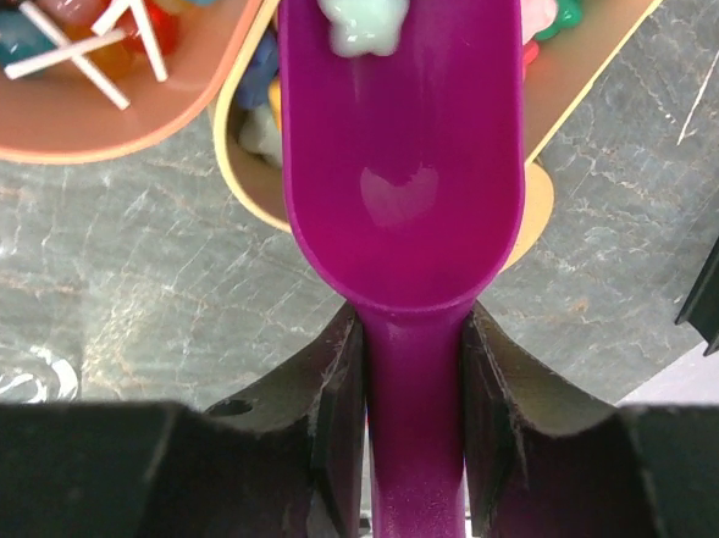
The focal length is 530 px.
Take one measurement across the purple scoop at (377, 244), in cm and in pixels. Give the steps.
True size: about 5.2 cm
Opposite edges: (299, 246), (513, 243)
Apparent size = sqrt((513 - 299)^2 + (246 - 243)^2) = 214 px
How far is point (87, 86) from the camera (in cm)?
13.3
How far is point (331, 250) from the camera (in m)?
0.13
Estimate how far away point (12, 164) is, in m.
0.15
